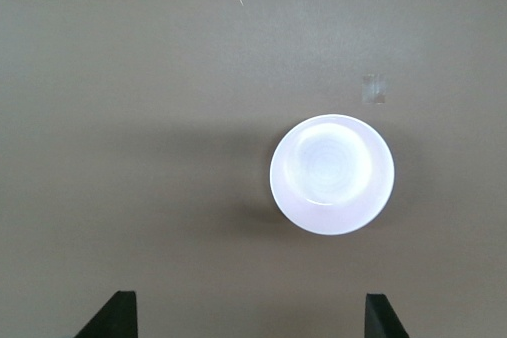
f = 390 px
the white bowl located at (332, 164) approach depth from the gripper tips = 0.25 metres.
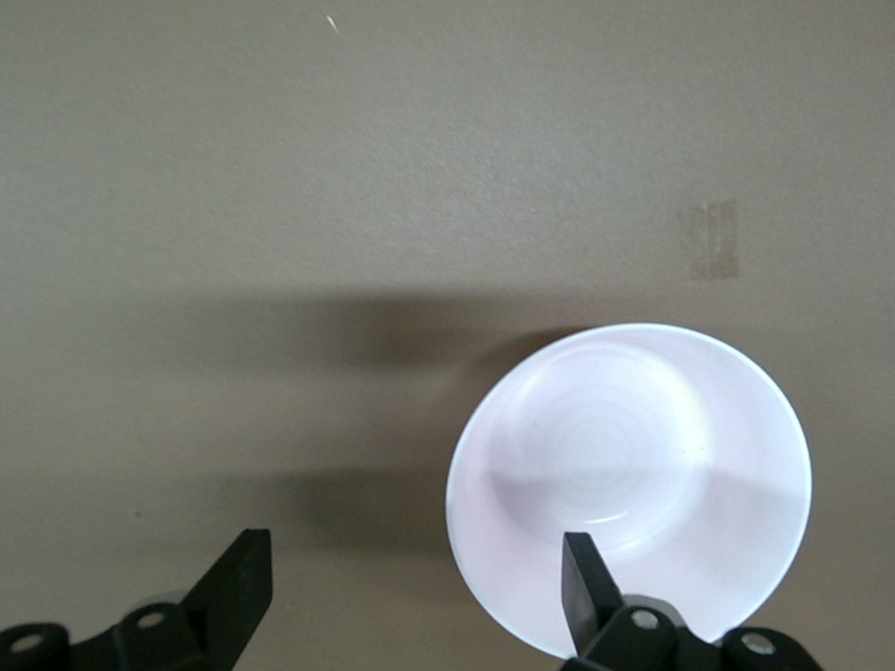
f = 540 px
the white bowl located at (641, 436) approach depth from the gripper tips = 0.06 metres.
